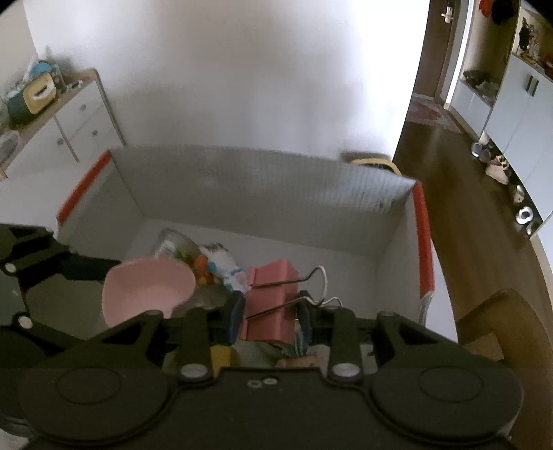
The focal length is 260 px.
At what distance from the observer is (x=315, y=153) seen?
105.6 cm

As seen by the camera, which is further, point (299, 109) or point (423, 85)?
point (423, 85)

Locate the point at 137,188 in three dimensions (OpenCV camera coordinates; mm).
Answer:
(-136, -48, 234)

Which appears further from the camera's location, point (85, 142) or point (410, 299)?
point (85, 142)

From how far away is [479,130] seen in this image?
1.47m

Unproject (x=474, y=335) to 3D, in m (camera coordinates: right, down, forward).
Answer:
(0.274, 0.134, 0.247)

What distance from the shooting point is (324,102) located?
0.85m

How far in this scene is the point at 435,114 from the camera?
1.79 m

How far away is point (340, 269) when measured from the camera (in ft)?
0.76

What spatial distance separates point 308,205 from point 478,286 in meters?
1.23

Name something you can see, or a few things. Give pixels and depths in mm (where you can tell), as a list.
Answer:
- wooden chair [501,325]
- white cabinet [69,128]: 643 mm
- large pink binder clip [273,298]: 141 mm

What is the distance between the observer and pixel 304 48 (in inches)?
26.90

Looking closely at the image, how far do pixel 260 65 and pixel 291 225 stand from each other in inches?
30.51

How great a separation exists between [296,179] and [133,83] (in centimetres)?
99.1

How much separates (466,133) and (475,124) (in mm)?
153

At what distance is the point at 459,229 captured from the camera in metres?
1.12

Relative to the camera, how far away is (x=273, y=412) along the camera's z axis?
4.7 cm

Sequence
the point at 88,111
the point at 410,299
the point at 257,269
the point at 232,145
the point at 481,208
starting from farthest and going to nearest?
1. the point at 481,208
2. the point at 232,145
3. the point at 88,111
4. the point at 257,269
5. the point at 410,299
